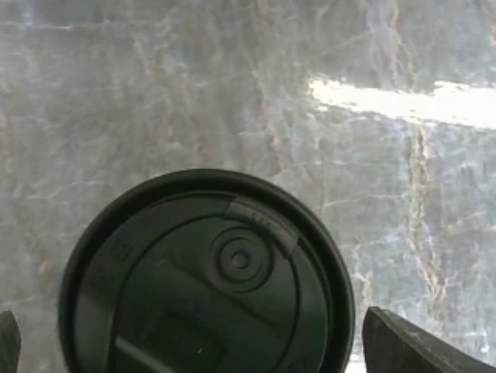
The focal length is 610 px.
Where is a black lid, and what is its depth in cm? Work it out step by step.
Location: (209, 311)
Edges: (61, 315), (353, 315)
Span in the image = 353 - 61 = 292 px
Physical span ≈ 8.5 cm
Depth = focal length × physical span / span in the image = 610 × 8.5 / 292 = 17.8 cm
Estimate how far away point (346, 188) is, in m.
0.27
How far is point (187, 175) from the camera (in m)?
0.18
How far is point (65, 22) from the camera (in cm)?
27.6
